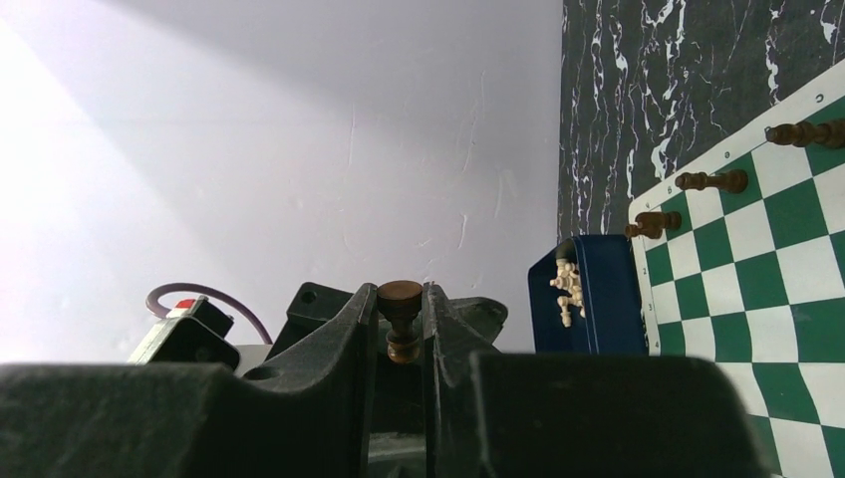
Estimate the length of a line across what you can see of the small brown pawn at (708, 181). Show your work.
Physical span ≈ 5.1 cm
Edge pixels: (675, 181), (747, 181)
Apparent span = 747 − 675 = 72 px
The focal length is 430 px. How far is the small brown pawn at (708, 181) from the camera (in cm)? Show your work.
Depth = focal length × physical span / apparent span = 430 × 5.1 / 72 = 30.5 cm
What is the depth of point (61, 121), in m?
0.66
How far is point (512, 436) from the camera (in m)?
0.03
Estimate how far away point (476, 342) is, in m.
0.09
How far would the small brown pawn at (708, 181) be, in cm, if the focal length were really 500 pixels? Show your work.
Depth = focal length × physical span / apparent span = 500 × 5.1 / 72 = 35.4 cm
